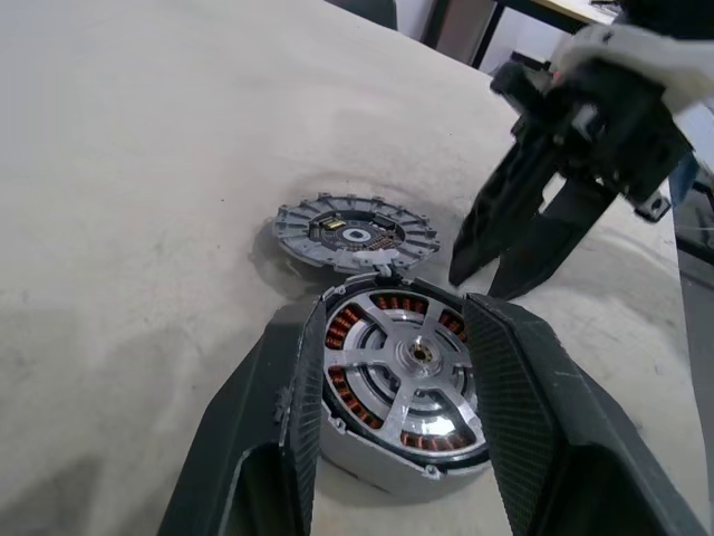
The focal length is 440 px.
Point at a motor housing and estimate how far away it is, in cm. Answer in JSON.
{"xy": [404, 386], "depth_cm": 15.9}
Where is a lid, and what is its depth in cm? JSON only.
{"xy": [354, 233], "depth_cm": 24.1}
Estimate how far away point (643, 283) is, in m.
0.332
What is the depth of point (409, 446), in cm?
14.1
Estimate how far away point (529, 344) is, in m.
0.074
